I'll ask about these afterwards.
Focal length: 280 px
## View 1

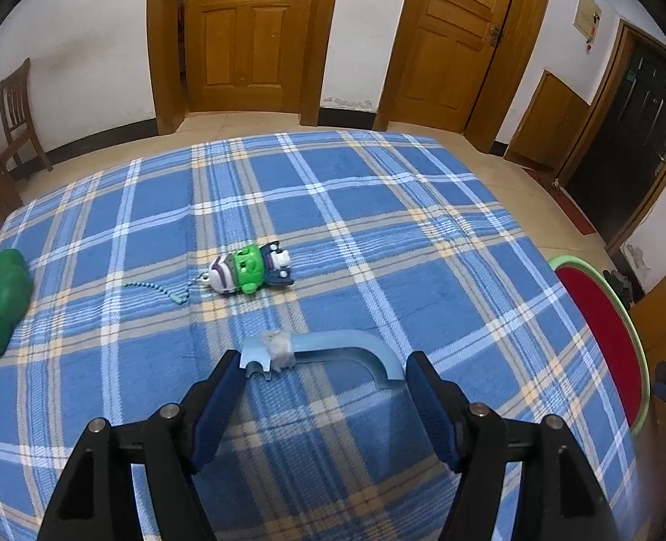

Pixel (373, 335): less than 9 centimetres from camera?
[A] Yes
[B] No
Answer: B
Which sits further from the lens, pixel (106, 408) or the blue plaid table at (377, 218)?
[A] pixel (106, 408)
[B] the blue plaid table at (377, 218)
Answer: B
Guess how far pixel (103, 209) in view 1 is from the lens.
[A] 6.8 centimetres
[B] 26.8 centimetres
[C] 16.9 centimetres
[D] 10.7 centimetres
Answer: C
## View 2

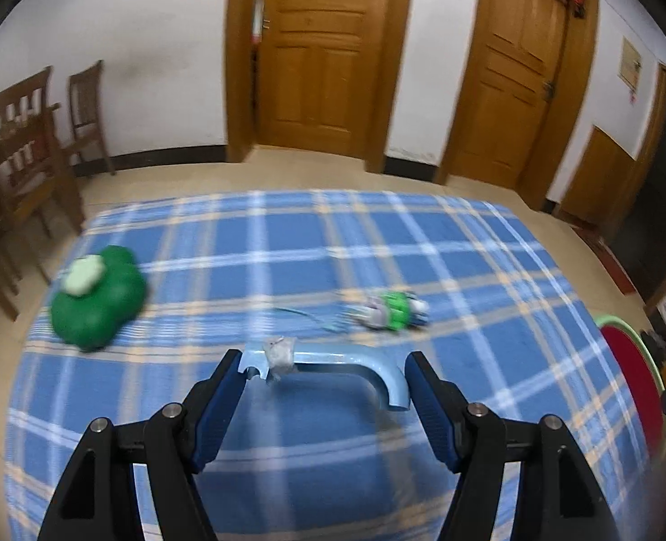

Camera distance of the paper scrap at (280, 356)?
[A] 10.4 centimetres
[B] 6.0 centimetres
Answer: A
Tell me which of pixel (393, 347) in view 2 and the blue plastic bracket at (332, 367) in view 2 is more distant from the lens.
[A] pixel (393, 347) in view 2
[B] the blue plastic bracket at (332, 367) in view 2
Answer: A
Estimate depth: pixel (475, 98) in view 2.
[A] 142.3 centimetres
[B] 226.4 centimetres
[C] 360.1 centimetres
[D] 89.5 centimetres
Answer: A
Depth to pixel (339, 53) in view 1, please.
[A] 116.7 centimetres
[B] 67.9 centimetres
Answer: A
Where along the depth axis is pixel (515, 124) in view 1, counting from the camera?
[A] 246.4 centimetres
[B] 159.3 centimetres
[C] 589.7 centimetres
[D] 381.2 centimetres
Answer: B
